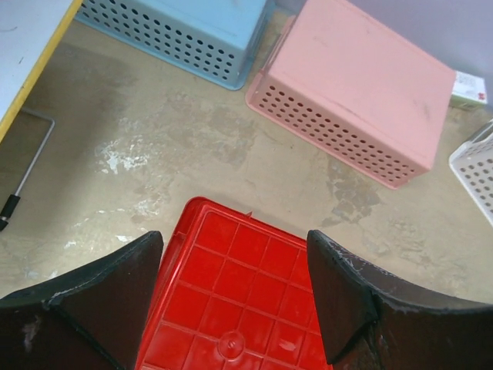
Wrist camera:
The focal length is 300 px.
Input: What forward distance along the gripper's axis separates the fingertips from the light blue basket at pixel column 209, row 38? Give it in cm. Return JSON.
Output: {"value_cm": 31.2}
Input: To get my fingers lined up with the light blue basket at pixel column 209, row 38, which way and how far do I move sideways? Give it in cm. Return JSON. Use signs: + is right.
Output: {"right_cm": -4.1}
